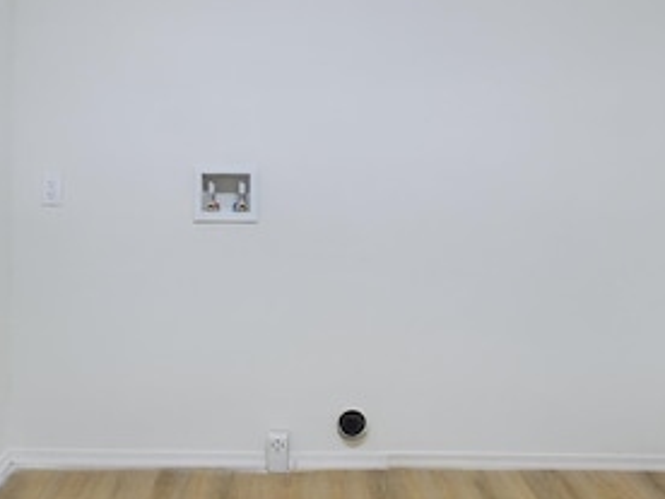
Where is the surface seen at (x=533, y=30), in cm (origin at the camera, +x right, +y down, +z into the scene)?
(75, -82, 295)

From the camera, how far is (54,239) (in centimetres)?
296

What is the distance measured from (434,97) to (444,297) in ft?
2.46

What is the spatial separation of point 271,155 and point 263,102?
0.66ft

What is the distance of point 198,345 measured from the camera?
120 inches

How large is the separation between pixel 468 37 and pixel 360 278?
986mm

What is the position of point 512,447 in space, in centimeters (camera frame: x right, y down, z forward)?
(66, 72, 314)

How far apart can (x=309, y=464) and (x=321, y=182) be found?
105cm

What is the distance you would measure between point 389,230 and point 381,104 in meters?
0.47

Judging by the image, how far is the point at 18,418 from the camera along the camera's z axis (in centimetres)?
303

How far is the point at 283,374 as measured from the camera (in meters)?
3.07

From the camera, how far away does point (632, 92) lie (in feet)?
9.83

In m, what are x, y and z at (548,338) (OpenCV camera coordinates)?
(0.80, 0.32, 3.10)

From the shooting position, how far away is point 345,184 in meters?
3.00

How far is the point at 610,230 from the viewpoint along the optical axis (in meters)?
3.06

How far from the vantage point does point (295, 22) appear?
290 centimetres

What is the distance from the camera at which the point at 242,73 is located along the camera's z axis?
292 cm

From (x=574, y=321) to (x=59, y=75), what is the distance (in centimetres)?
213
